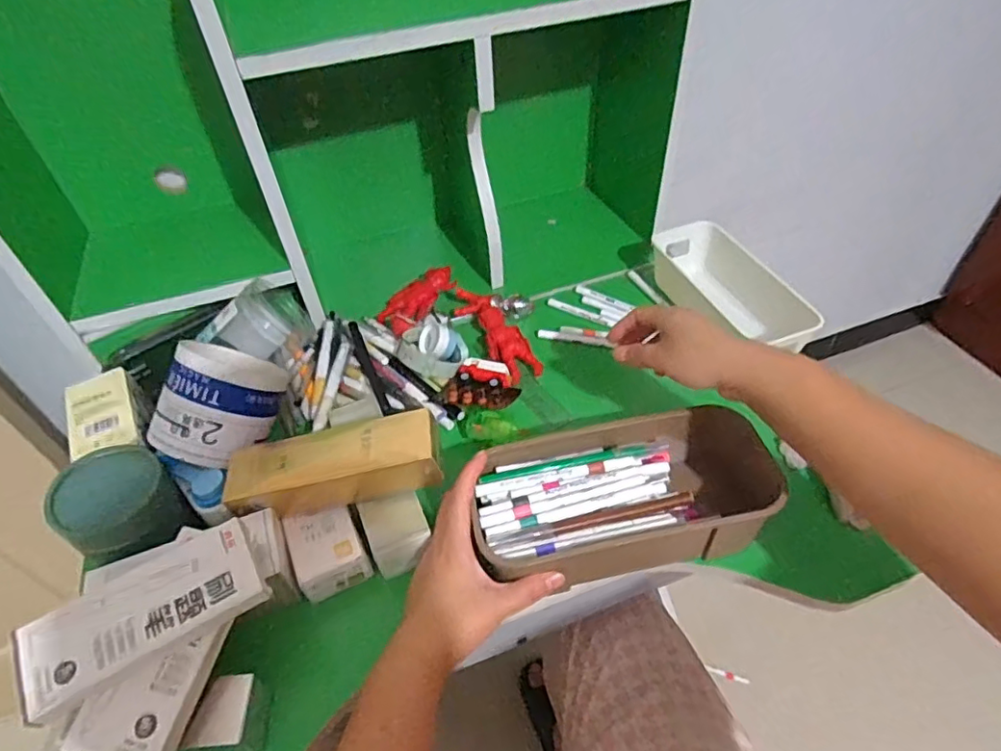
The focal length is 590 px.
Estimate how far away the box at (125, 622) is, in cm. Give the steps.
Endpoints: (17, 687), (252, 556)
True size ≈ 18.3 cm
Size in the image = √((252 - 17)² + (687 - 556)²) = 269 px
Depth = focal length × true size / size in the image = 590 × 18.3 / 269 = 40.1 cm
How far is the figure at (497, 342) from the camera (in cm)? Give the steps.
Endpoints: (467, 290), (535, 377)
True size ≈ 12.7 cm
Size in the image = √((535 - 467)² + (377 - 290)²) = 110 px
Depth = focal length × true size / size in the image = 590 × 12.7 / 110 = 68.1 cm
